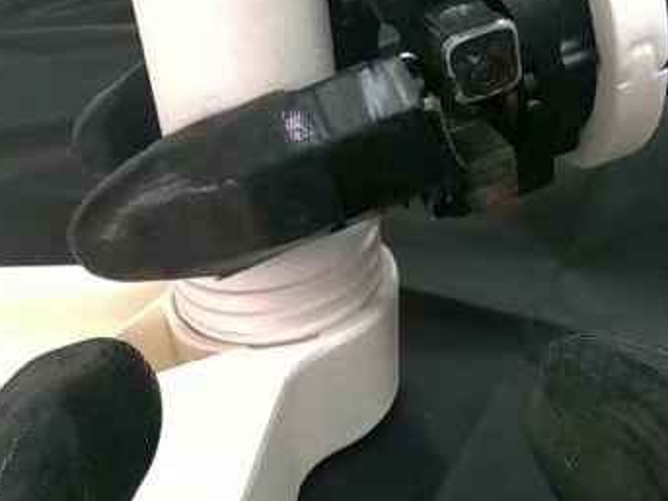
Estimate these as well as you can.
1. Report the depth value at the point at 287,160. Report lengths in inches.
roughly 5.4 inches
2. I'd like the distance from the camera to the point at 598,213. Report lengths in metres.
roughly 0.284 metres
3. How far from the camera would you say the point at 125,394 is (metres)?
roughly 0.089 metres
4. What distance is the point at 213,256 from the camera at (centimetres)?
roughly 14.4 centimetres
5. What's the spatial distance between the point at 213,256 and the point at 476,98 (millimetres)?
roughly 54 millimetres
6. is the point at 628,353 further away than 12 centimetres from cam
no
